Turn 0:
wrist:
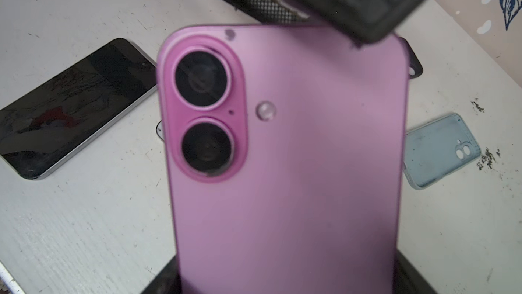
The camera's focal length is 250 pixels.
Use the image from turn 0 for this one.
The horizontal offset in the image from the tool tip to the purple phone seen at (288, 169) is 0.001 meters right.
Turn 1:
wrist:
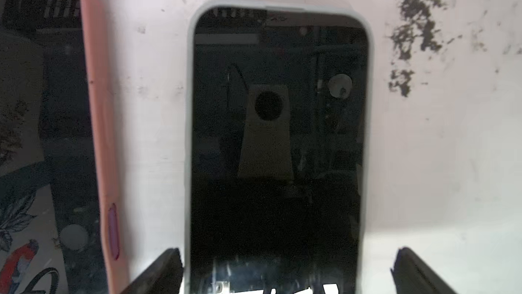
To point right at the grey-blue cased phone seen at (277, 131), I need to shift 0.003 meters left and 0.037 meters up.
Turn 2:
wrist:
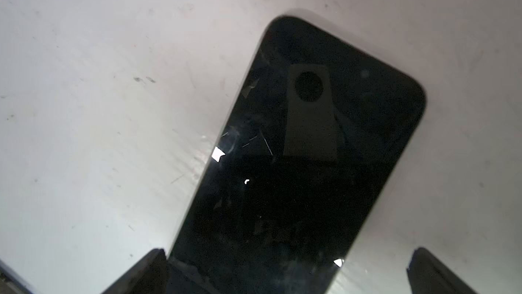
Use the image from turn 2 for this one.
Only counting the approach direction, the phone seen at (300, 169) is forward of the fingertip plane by 0.026 meters.
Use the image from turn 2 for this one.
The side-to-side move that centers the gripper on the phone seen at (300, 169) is 0.006 meters right.
